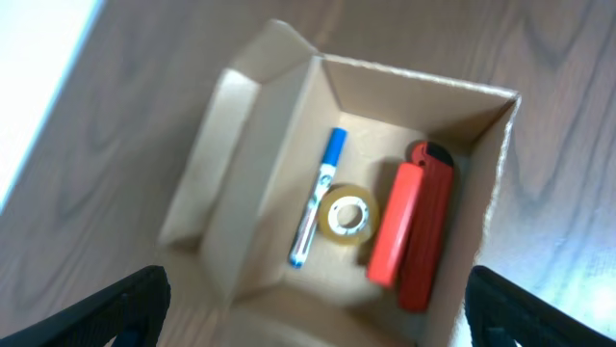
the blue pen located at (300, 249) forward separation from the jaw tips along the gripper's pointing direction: 168 mm
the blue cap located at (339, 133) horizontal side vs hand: right
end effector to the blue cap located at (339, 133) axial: 224 mm
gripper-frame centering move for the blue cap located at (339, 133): 28 mm to the right / 27 mm down
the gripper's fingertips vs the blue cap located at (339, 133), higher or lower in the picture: lower
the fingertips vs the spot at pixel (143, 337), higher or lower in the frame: higher
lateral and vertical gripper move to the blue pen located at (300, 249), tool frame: 9 mm to the left / 124 mm down
